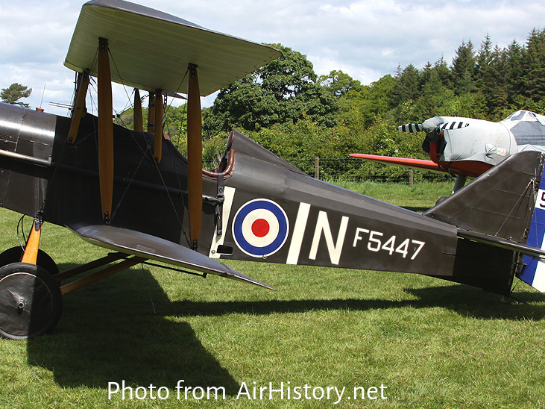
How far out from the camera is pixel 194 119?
17.1 feet

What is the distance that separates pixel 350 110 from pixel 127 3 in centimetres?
7686

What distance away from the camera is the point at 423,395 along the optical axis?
166 inches

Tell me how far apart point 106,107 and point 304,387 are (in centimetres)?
280

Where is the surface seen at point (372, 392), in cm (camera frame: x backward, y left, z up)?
(-424, -72, -135)

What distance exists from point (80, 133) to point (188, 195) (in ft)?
3.94

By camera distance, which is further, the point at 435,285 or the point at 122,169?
the point at 435,285

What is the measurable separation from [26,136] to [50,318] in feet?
5.57

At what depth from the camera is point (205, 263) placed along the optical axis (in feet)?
12.5

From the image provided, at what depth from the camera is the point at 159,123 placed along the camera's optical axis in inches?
232

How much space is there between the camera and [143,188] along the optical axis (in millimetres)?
5608

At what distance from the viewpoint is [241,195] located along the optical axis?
5.85 meters

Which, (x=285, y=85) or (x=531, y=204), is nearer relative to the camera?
(x=531, y=204)

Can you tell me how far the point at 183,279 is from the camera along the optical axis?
26.0 ft

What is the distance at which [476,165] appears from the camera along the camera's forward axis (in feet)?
47.3

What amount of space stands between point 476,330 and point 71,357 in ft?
12.5

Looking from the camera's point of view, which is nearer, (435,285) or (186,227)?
(186,227)

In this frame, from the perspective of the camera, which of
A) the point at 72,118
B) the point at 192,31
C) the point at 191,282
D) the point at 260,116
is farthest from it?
the point at 260,116

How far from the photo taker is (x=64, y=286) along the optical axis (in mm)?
5334

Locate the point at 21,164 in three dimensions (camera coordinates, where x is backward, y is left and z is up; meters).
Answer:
(-5.32, 2.35, 0.37)

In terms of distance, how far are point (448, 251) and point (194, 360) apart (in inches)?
121

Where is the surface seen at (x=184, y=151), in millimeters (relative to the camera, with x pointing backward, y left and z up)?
(-17934, 2739, 1659)

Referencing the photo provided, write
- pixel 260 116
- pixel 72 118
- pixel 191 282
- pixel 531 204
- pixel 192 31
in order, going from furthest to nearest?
pixel 260 116, pixel 191 282, pixel 531 204, pixel 72 118, pixel 192 31
